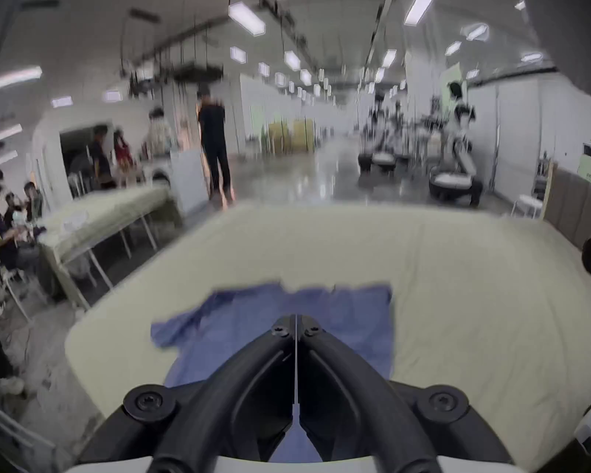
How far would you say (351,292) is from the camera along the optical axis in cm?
47.2

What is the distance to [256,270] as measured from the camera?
60.1 cm

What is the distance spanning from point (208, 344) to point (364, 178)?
3457mm

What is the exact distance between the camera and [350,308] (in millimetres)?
429

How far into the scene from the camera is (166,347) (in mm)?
363

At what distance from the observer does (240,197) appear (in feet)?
9.475

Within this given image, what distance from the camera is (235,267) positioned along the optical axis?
627 mm

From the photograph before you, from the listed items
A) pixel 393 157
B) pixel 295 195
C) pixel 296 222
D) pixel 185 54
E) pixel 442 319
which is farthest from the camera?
pixel 185 54

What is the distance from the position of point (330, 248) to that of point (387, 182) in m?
2.797

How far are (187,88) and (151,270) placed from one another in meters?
8.132

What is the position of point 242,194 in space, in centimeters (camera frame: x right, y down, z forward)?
(-79.5, -62.6, 304.6)

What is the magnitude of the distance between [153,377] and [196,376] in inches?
4.19

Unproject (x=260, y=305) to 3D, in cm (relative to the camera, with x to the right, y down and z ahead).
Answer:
(-8.0, 16.0, 46.7)

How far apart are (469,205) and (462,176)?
36.7 centimetres

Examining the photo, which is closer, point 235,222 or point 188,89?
point 235,222

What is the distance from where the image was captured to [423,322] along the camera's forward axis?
0.372 metres

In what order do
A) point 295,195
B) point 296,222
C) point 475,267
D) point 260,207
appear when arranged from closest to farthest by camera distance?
point 475,267 → point 296,222 → point 260,207 → point 295,195

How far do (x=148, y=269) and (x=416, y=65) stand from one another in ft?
22.019

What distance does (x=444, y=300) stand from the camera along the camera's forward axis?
41.0 cm

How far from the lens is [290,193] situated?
2888 millimetres

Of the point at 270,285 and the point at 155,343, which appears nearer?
the point at 155,343

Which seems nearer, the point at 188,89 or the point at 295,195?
the point at 295,195

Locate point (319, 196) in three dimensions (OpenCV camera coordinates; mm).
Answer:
(316, -523, 2671)
